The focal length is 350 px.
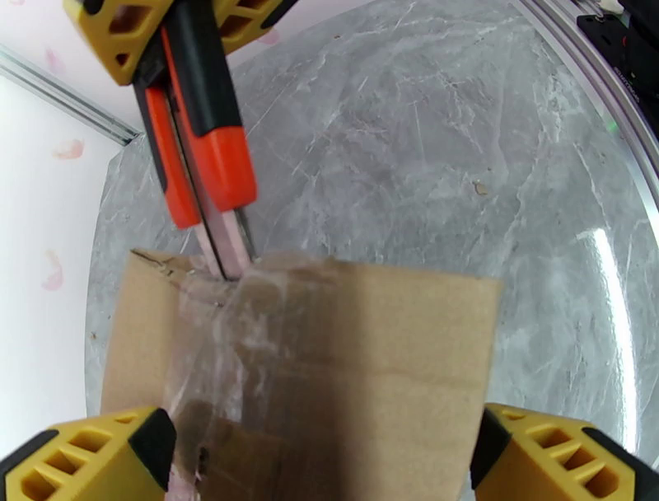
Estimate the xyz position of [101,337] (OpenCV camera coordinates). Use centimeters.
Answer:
(-31.9, 11.4, 41.4)

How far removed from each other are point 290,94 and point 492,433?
0.368 m

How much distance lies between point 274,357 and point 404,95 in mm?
274

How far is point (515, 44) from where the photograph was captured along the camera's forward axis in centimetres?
23.8

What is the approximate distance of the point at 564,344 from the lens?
0.172m

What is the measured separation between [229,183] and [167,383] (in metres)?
0.062

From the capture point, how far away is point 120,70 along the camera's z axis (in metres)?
0.073

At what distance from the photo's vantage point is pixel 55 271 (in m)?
0.421

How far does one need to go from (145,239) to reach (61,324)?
215 mm

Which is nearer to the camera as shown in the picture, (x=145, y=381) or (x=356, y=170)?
(x=145, y=381)

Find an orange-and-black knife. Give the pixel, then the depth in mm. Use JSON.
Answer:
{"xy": [206, 141], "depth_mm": 75}

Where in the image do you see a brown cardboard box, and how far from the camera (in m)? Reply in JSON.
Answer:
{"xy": [329, 362], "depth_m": 0.078}

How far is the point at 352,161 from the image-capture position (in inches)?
11.27

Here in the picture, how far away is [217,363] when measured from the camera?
0.285 ft

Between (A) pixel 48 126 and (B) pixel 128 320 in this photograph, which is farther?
(A) pixel 48 126

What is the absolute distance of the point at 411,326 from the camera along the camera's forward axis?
7.3 cm

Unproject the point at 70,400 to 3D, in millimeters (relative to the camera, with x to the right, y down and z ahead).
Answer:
(-385, 216, 381)

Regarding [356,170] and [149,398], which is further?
[356,170]

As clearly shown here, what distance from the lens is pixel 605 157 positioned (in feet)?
0.595
